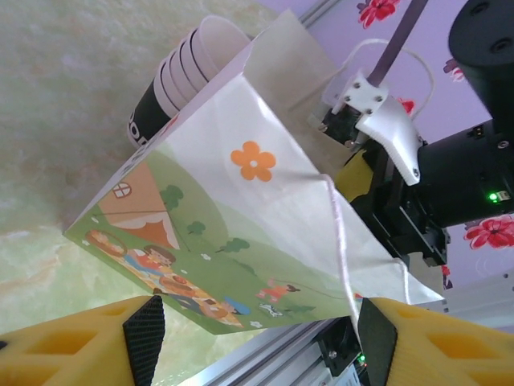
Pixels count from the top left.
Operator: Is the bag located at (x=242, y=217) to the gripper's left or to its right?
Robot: left
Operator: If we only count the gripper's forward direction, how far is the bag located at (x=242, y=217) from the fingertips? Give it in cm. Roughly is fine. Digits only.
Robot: 9
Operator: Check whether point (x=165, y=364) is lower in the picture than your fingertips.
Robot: yes
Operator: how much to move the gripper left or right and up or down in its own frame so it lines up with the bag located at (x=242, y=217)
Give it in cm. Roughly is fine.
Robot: left 1, then down 4
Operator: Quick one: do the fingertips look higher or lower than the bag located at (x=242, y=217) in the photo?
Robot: lower
